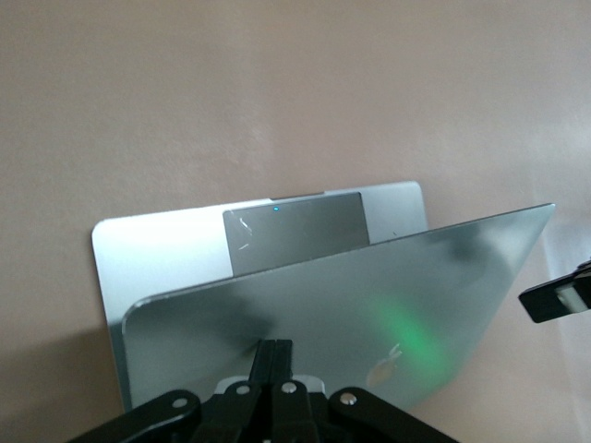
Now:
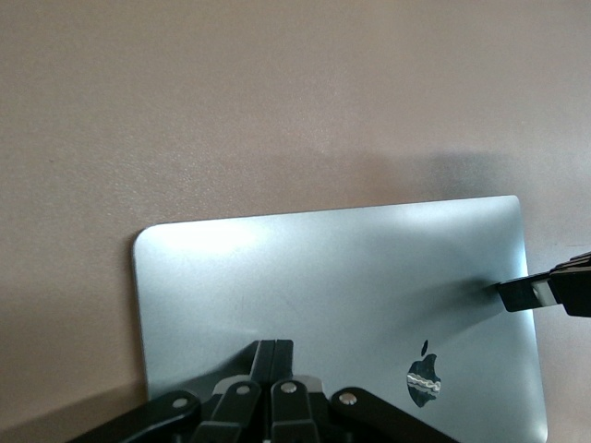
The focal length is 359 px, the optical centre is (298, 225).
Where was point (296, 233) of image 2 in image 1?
[214, 221]
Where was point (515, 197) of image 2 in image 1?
[417, 184]
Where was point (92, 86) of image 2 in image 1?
[61, 134]
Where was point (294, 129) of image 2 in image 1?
[210, 147]
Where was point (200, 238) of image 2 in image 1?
[140, 227]
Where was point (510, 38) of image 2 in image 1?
[413, 51]
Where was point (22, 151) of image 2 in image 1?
[19, 180]
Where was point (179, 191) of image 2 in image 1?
[125, 197]
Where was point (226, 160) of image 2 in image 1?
[158, 174]
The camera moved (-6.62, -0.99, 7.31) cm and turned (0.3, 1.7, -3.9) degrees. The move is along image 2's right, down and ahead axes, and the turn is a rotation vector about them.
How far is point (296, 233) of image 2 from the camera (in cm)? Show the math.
In image 1: (214, 221)
Lens distortion: small
Corrected for the turn = (214, 221) rotated by (-0.3, -1.7, 3.9) degrees = (203, 217)
Parallax in x = 203 − 296 = -93 px
Pixels from centre = 203 − 298 = -95 px
Depth = (focal length × move right − pixels from centre × move ahead) ÷ parallax = (359 × (-6.62) − (-95) × 7.31) ÷ (-93) = (-2376.58 − (-694.45)) ÷ (-93) = -1682.13 ÷ (-93) = 18.1 cm
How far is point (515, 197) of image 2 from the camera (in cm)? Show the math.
In image 1: (417, 184)
Lens distortion: small
Corrected for the turn = (417, 184) rotated by (-0.3, -1.7, 3.9) degrees = (408, 194)
Parallax in x = 408 − 515 = -107 px
Pixels from centre = 408 − 298 = 110 px
Depth = (focal length × move right − pixels from centre × move ahead) ÷ parallax = (359 × (-6.62) − 110 × 7.31) ÷ (-107) = (-2376.58 − 804.1) ÷ (-107) = -3180.68 ÷ (-107) = 29.7 cm
